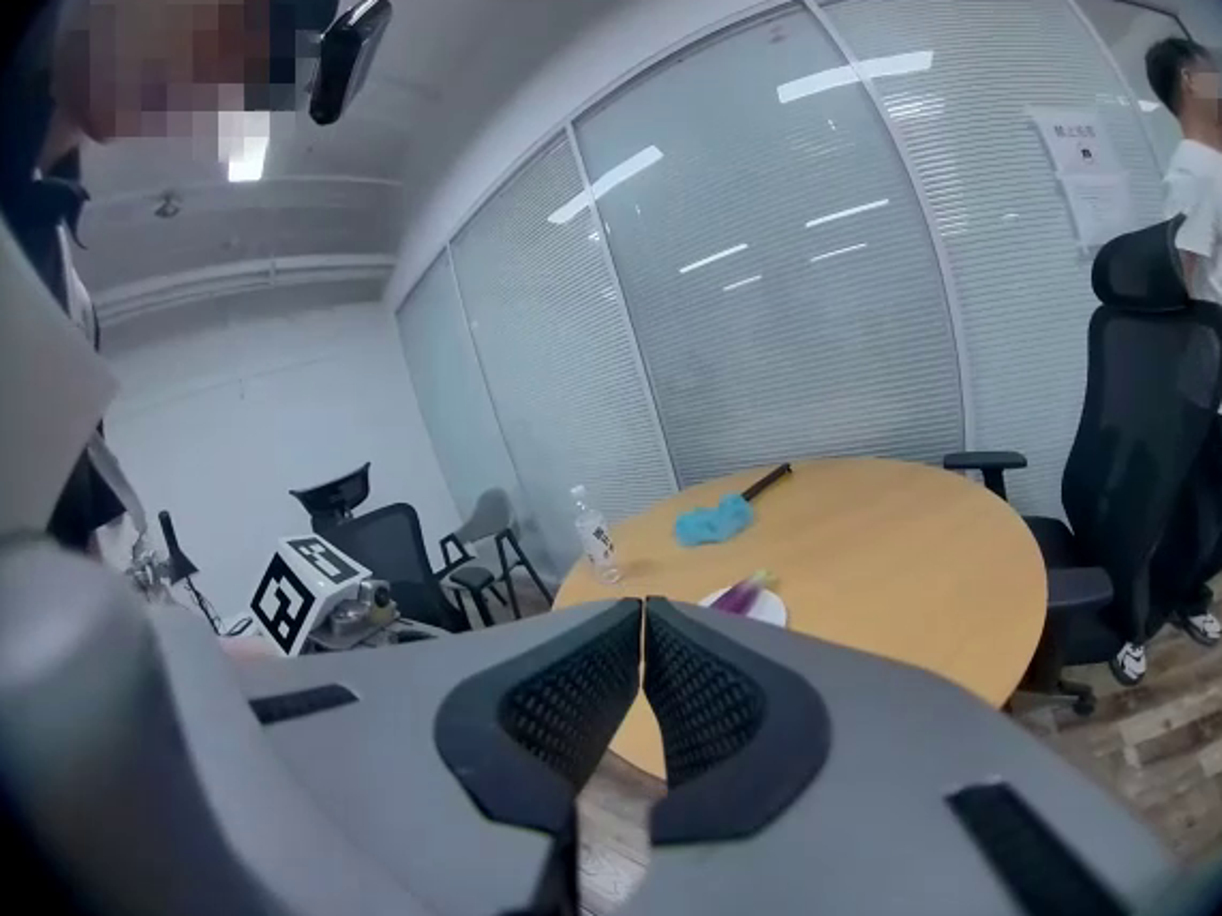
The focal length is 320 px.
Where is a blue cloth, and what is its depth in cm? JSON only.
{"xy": [705, 525], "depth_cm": 78.3}
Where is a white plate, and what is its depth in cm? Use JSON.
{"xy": [767, 608], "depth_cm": 46.9}
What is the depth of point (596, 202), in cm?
119.0
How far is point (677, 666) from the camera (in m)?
0.082
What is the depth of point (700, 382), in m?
1.219
